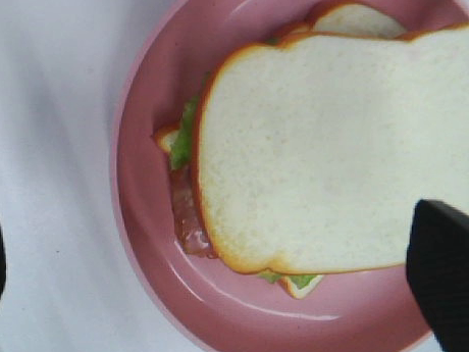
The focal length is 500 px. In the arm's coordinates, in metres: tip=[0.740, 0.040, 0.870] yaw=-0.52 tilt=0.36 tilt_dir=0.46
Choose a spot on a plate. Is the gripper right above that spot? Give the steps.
Plate: at (361, 317)
Spot straight below the gripper: (146, 154)
Gap right in the image ≈ 0.115 m
Gap up in the image ≈ -0.088 m
Image right, in the arm's axes = (cos(yaw), sin(yaw)) = (cos(-0.52), sin(-0.52)) = (0.868, -0.497)
Image up, in the arm's axes = (-sin(yaw), cos(yaw)) = (0.497, 0.868)
Move = gap right × image right + gap up × image up = 0.115 × (0.868, -0.497) + (-0.088) × (0.497, 0.868) = (0.056, -0.134) m
Goal = tip + move = (0.740, 0.040) + (0.056, -0.134) = (0.796, -0.094) m
Length of the move = √(0.056² + (-0.134)²) = 0.145 m
Lined up (within 0.02 m)? 0.145 ≥ 0.02, so no
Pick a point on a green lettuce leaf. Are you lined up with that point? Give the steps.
Green lettuce leaf: at (181, 148)
Spot straight below the gripper: (146, 154)
Gap right in the image ≈ 0.013 m
Gap up in the image ≈ 0.005 m
Image right, in the arm's axes = (cos(yaw), sin(yaw)) = (cos(-0.52), sin(-0.52)) = (0.868, -0.497)
Image up, in the arm's axes = (-sin(yaw), cos(yaw)) = (0.497, 0.868)
Move = gap right × image right + gap up × image up = 0.013 × (0.868, -0.497) + 0.005 × (0.497, 0.868) = (0.014, -0.002) m
Goal = tip + move = (0.740, 0.040) + (0.014, -0.002) = (0.754, 0.038) m
Length of the move = √(0.014² + (-0.002)²) = 0.014 m
Lined up (within 0.02 m)? 0.014 < 0.02, so yes
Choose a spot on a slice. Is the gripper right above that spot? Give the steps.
Slice: at (324, 133)
Spot straight below the gripper: (146, 154)
Gap right in the image ≈ 0.071 m
Gap up in the image ≈ 0.015 m
Image right, in the arm's axes = (cos(yaw), sin(yaw)) = (cos(-0.52), sin(-0.52)) = (0.868, -0.497)
Image up, in the arm's axes = (-sin(yaw), cos(yaw)) = (0.497, 0.868)
Move = gap right × image right + gap up × image up = 0.071 × (0.868, -0.497) + 0.015 × (0.497, 0.868) = (0.069, -0.022) m
Goal = tip + move = (0.740, 0.040) + (0.069, -0.022) = (0.809, 0.018) m
Length of the move = √(0.069² + (-0.022)²) = 0.072 m
Lined up (within 0.02 m)? 0.072 ≥ 0.02, so no
